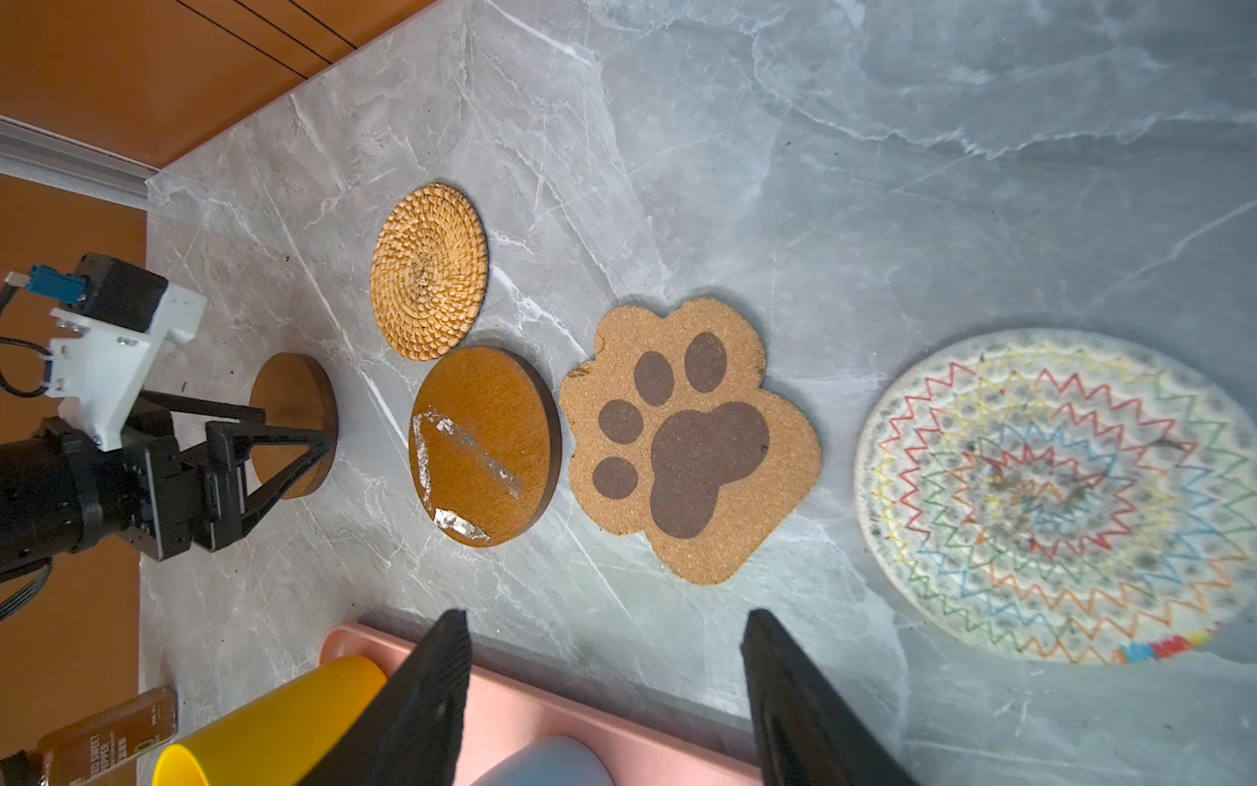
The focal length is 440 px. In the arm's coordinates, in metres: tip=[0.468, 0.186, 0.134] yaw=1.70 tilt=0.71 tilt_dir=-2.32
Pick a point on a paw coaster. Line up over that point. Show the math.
Paw coaster: at (686, 436)
Going straight down, the gripper lands at: (731, 517)
Error right in the image ≈ -0.020 m
Error up in the image ≈ 0.033 m
Image right, in the arm's axes = (cos(yaw), sin(yaw)) = (cos(1.70), sin(1.70)) = (-0.129, 0.992)
Image up, in the arm's axes = (-sin(yaw), cos(yaw)) = (-0.992, -0.129)
Move = error right * image right + error up * image up = -0.020 * (-0.129, 0.992) + 0.033 * (-0.992, -0.129) = (-0.030, -0.024) m
Goal = tip + move = (0.468, 0.186) + (-0.030, -0.024) = (0.438, 0.162) m
Distance to move = sqrt((-0.030)^2 + (-0.024)^2) = 0.038 m
Already lined up (within 0.02 m)? 0.038 >= 0.02, so no
